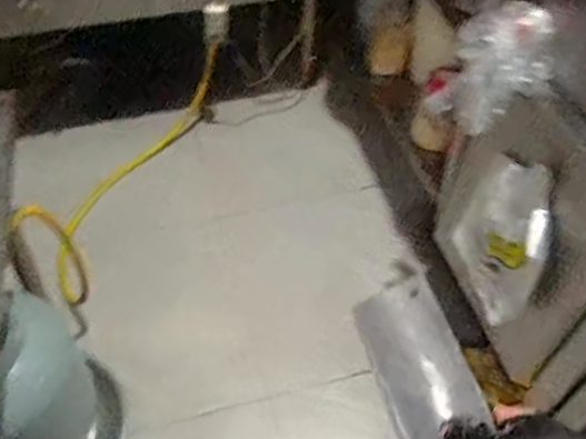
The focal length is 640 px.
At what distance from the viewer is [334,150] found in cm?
220.4

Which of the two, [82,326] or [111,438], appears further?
[82,326]

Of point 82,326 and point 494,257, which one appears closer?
point 494,257

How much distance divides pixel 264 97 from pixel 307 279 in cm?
68.3

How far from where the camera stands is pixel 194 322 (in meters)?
1.66

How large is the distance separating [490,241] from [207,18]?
3.406 feet

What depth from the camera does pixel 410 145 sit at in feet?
6.26

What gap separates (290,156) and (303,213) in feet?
1.42

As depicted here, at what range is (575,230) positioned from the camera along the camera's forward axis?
3.618 feet

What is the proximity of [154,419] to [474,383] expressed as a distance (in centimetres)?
78.3

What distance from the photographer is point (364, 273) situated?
1768 millimetres

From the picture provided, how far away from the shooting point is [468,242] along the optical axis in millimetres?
1439

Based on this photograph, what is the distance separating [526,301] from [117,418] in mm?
916

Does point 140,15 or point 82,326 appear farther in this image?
point 140,15

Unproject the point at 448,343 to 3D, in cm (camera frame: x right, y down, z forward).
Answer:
(40.0, 32.1, 163.4)

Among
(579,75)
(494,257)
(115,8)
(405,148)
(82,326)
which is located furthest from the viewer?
(405,148)

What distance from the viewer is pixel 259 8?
1871 mm

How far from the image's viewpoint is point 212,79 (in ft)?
6.60

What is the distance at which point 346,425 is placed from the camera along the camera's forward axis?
1.56 metres

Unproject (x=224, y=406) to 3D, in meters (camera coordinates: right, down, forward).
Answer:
(-0.174, 0.471, 1.587)

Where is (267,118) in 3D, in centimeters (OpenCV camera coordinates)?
(-8.7, -34.3, 217.3)

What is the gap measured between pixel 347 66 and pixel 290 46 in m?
0.19

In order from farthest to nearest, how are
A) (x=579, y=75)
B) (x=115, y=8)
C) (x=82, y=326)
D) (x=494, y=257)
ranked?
(x=115, y=8) > (x=82, y=326) > (x=494, y=257) > (x=579, y=75)
